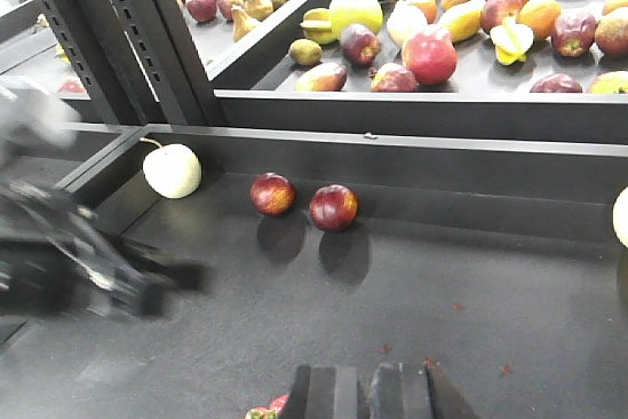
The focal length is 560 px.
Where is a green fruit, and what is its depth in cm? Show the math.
Position in the image: (305, 52)
Edge pixels: (288, 52), (322, 52)
Apparent size = 322 - 288 = 34 px
True size: about 7.1 cm
Distance = focal length * true size / apparent size = 560 * 7.1 / 34 = 116.9 cm
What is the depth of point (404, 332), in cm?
60.6
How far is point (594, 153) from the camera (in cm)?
66.3
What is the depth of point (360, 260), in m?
0.710
